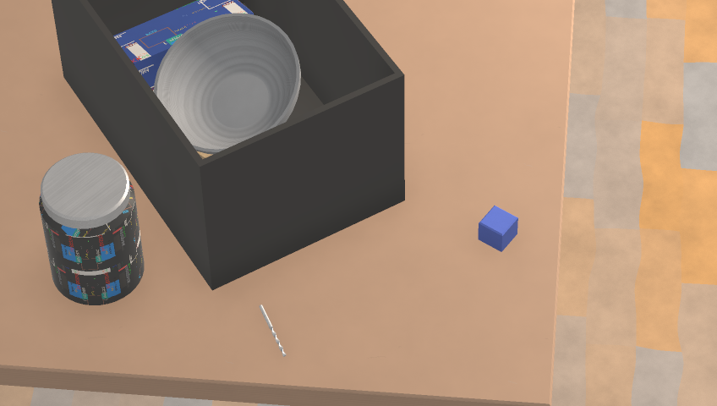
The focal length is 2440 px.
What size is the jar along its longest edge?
0.5 ft.
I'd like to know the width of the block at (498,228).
0.1 ft.
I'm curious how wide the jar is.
0.3 ft.
